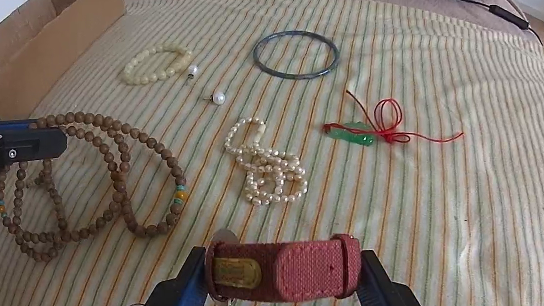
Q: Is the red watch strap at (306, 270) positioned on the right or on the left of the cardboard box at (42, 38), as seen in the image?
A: Right.
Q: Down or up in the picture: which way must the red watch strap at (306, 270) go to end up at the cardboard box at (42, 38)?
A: Up.
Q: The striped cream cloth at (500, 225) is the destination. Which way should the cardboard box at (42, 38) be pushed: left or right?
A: Right.
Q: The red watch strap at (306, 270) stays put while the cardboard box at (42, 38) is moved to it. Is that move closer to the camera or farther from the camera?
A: Closer.
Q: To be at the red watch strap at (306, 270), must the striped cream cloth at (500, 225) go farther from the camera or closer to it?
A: Closer.
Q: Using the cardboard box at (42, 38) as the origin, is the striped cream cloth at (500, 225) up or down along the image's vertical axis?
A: Down.
